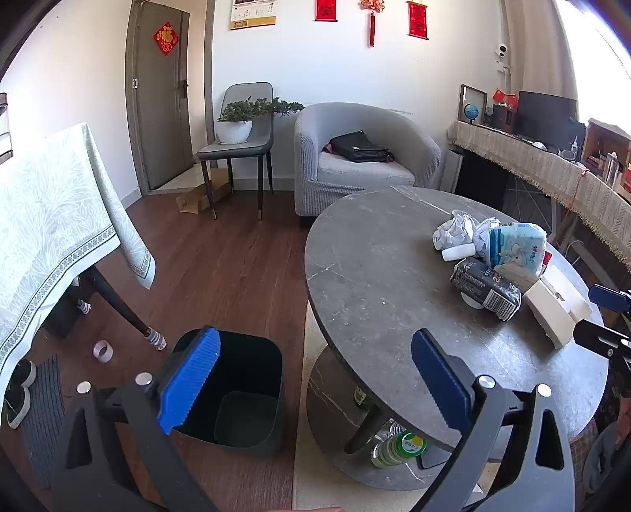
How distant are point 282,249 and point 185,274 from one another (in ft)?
1.523

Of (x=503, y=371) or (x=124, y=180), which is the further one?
(x=124, y=180)

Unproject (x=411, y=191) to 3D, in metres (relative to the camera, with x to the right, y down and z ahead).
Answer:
(0.182, -0.130, 0.415)

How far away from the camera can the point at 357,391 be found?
434mm

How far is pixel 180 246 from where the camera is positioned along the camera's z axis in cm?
113.8

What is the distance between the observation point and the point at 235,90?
124.8 centimetres

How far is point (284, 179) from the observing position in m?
1.653

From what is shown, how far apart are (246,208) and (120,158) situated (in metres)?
1.309

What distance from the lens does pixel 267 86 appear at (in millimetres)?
1240

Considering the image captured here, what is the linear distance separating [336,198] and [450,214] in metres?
0.791

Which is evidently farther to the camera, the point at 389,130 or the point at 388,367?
the point at 389,130

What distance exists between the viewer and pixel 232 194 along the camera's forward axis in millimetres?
1660

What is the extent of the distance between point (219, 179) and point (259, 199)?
57.8 cm

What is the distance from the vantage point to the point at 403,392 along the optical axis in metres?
0.132

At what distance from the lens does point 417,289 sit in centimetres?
20.9

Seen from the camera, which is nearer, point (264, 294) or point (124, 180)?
point (264, 294)

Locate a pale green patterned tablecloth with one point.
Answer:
(59,221)

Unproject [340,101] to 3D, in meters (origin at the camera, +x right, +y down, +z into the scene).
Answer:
(0.174, -1.042, 1.332)
